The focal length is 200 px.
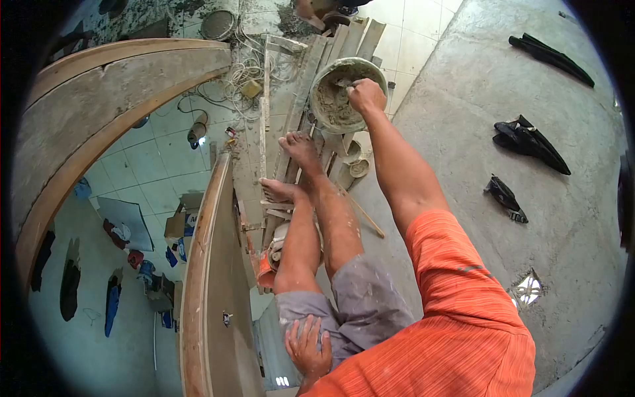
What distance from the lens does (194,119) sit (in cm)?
142.6

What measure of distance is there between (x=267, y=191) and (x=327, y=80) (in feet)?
1.596

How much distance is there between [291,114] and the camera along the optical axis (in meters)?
0.653

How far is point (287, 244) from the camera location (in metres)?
0.619

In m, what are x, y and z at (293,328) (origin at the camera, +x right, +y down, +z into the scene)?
(-0.071, 0.305, 0.417)

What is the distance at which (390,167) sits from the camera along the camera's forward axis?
0.322 metres

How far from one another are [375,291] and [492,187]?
116.6cm

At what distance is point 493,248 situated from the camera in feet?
3.081

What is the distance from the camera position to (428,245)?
0.697 feet

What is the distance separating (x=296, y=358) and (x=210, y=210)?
42.22 inches

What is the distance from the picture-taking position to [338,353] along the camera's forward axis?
39.3cm

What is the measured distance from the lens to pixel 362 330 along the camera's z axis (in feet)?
1.203

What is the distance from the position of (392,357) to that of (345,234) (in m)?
0.339

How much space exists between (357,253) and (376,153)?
0.735 feet

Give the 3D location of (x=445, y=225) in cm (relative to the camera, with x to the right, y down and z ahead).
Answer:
(14.8, 2.9, 21.4)

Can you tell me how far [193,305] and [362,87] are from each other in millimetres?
1035

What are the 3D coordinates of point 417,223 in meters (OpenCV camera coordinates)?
(0.121, 0.028, 0.241)

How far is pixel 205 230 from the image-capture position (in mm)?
1035
